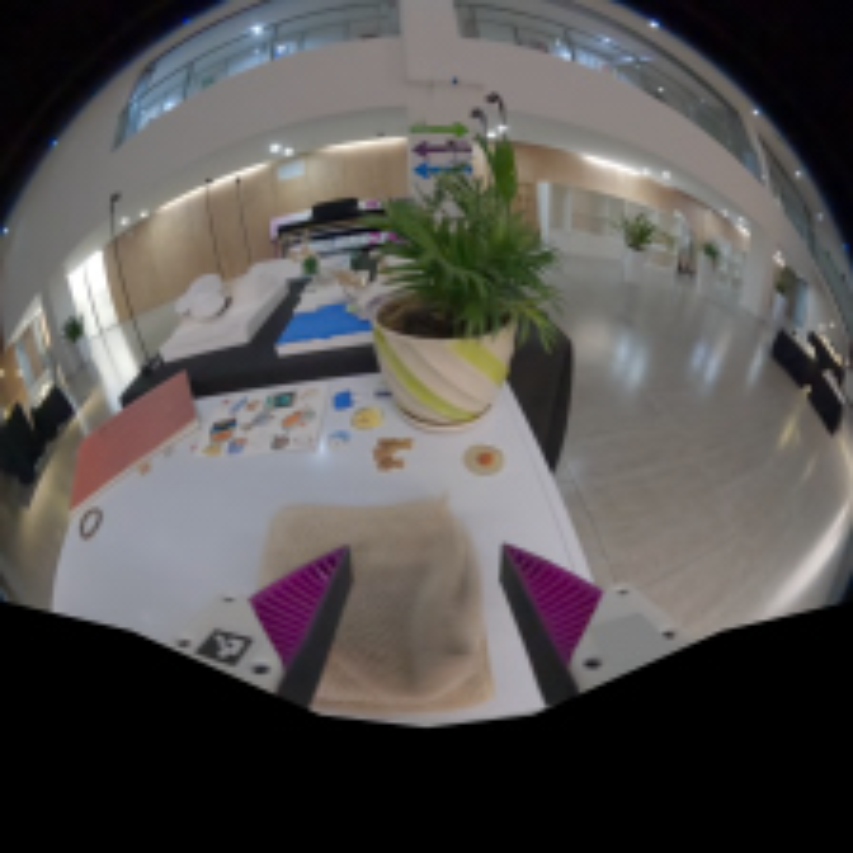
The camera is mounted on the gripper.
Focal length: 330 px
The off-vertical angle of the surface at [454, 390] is 10°.
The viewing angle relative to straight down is 51°.
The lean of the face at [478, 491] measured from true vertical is 90°.
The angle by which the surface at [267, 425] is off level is 1°.
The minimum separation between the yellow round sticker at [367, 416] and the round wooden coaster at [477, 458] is 5 inches.
